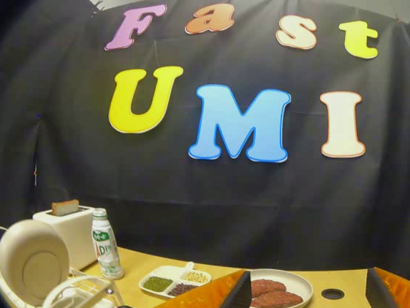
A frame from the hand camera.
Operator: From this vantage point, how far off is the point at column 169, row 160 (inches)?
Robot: 34.4 in
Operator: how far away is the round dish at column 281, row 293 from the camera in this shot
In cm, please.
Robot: 40.3 cm
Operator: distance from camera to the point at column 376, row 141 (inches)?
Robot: 27.0 in
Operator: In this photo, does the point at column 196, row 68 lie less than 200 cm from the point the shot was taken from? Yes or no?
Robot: yes
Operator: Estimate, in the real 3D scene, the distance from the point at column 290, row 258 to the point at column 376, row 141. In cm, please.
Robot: 57.7 cm
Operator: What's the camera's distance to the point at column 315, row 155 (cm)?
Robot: 75.7 cm
